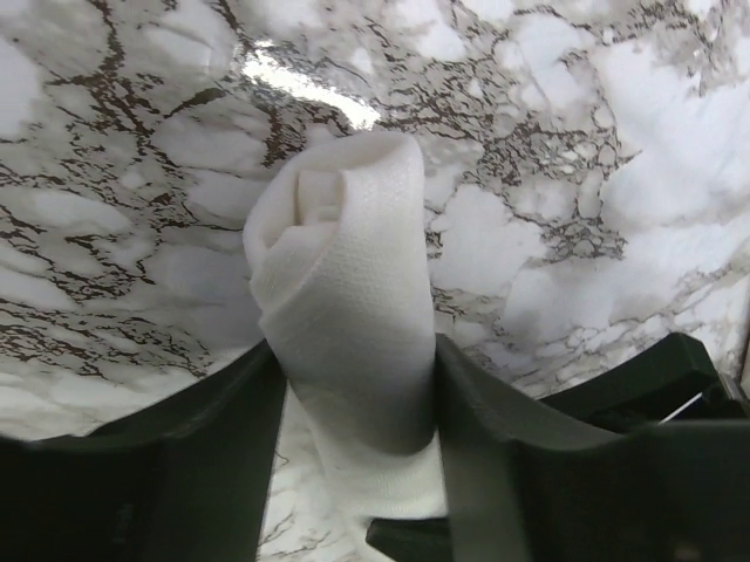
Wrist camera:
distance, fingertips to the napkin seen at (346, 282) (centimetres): 4.4
